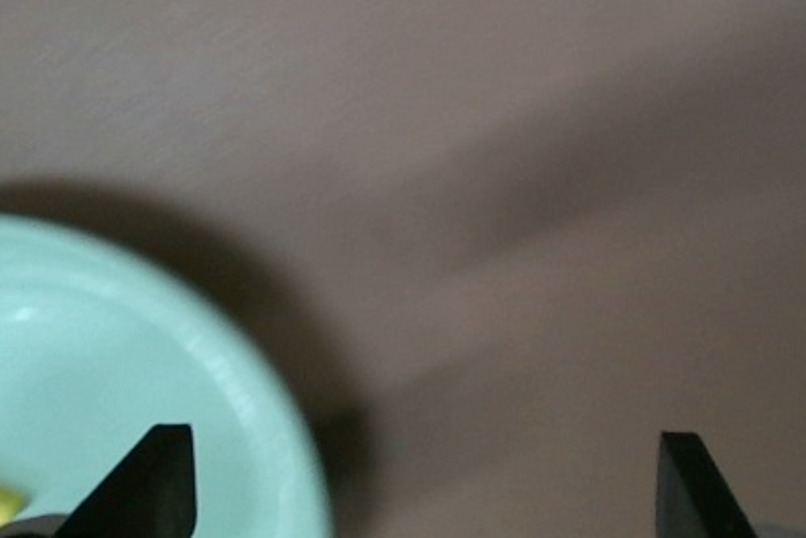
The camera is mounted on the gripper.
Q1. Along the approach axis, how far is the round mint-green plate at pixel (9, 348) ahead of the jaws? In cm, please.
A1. Along where the gripper points, the separation between its tips and the round mint-green plate is 8.6 cm.

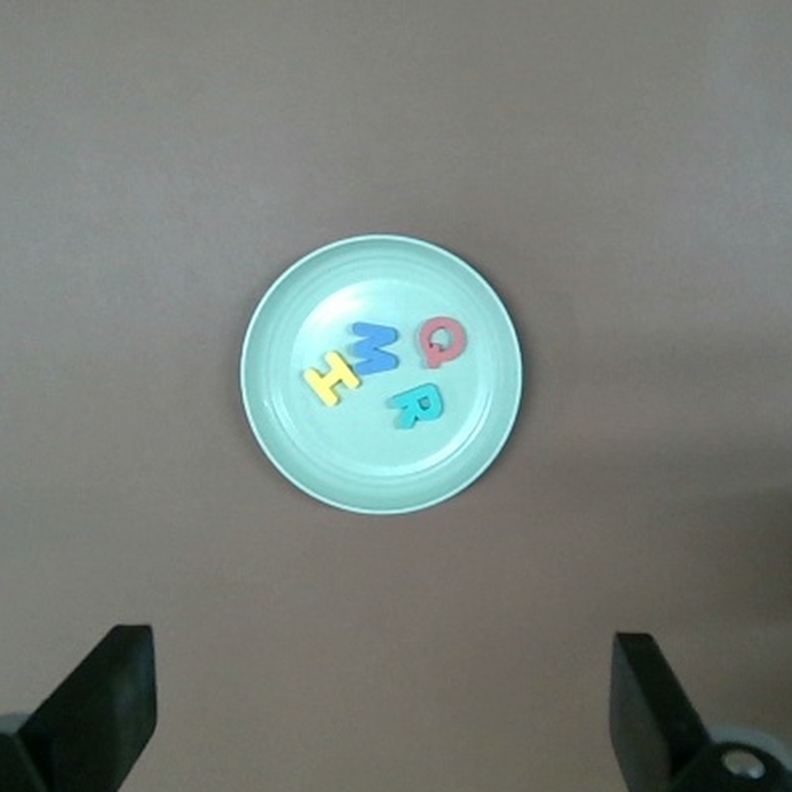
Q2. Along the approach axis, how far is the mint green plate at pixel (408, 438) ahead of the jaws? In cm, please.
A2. Along where the gripper points, the separation between its tips and the mint green plate is 41.0 cm.

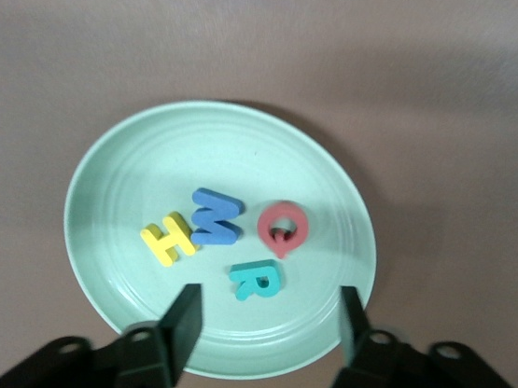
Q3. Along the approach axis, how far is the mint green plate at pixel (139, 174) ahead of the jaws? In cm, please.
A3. Along where the gripper points, the separation between its tips and the mint green plate is 7.3 cm.

